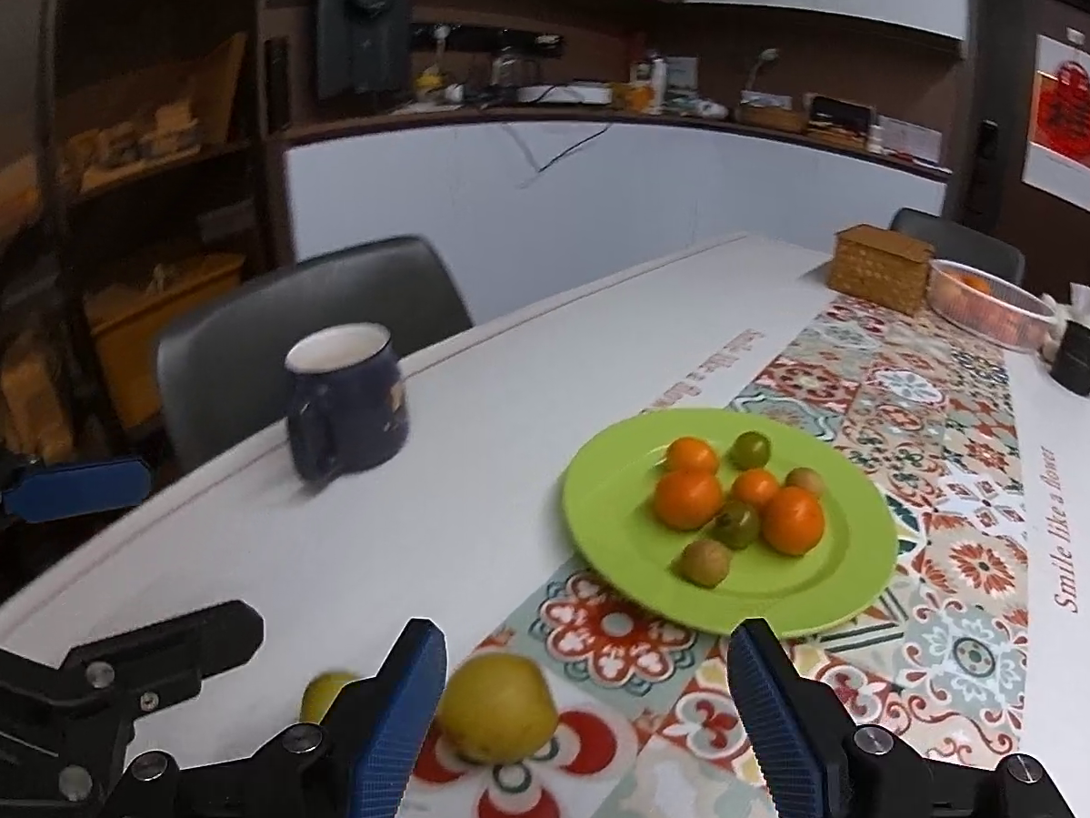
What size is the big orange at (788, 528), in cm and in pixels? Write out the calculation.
Physical span ~ 3.8 cm
Opposite edges: (775, 549), (811, 495)
Apparent span = sqrt((811 - 775)**2 + (549 - 495)**2) = 65 px
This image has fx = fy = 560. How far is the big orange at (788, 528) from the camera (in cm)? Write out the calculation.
Depth = focal length * physical span / apparent span = 560 * 3.8 / 65 = 32.7 cm
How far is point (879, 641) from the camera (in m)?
0.277
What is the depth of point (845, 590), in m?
0.287
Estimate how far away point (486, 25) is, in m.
1.264
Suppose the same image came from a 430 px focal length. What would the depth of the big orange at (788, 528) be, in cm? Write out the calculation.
Depth = focal length * physical span / apparent span = 430 * 3.8 / 65 = 25.1 cm
